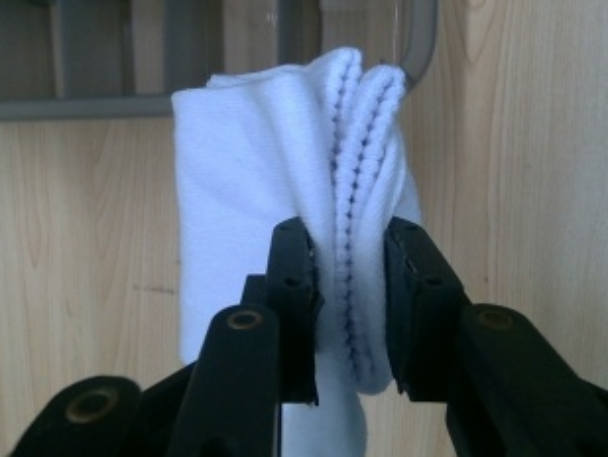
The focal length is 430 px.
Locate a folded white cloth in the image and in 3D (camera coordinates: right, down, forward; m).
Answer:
(278, 190), at (-0.007, -0.010, 0.114)

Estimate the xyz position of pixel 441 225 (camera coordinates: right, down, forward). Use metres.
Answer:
(0.077, -0.002, 0.239)

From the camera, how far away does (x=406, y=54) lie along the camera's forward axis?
23.1cm

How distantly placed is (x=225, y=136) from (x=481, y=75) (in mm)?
165

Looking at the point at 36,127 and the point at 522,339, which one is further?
the point at 36,127

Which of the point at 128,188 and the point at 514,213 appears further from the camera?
the point at 128,188

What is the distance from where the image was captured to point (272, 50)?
0.244 metres

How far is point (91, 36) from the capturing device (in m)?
0.238

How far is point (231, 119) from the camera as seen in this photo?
117 millimetres

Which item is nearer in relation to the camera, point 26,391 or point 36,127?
point 36,127

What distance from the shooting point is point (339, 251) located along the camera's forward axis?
9.8cm

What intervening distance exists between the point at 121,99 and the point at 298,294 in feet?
0.483

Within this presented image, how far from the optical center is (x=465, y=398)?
0.073 m

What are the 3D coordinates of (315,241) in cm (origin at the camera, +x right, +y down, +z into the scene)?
(0.3, 0.3, 9.7)

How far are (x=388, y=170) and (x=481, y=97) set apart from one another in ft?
0.514

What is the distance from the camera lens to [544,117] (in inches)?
8.71

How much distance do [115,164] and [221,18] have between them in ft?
0.371

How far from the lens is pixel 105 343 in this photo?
0.294 m
